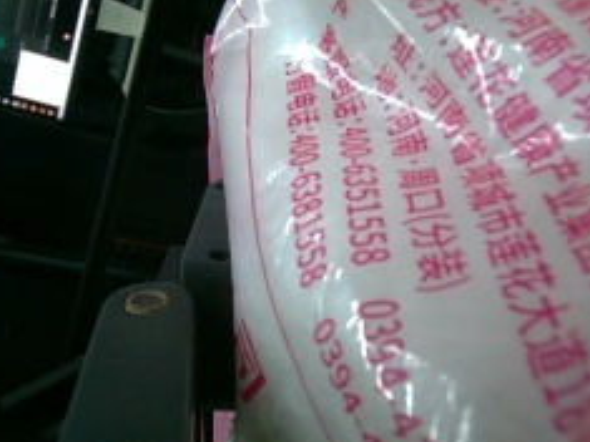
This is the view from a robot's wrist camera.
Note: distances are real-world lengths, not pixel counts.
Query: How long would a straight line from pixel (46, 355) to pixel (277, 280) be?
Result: 1.778 metres.
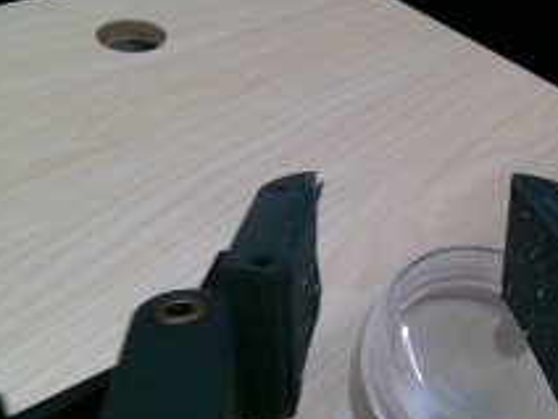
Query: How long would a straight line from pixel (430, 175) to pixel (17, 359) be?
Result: 0.251 metres.
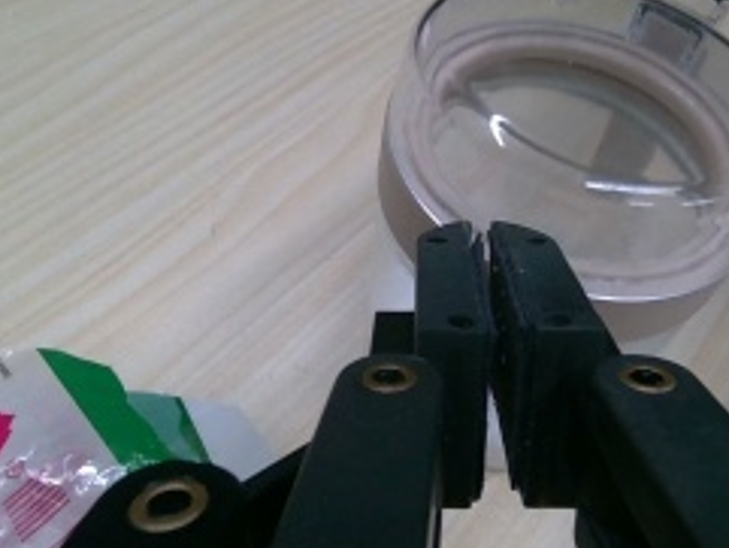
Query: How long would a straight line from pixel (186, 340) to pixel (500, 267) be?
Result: 0.135 metres.
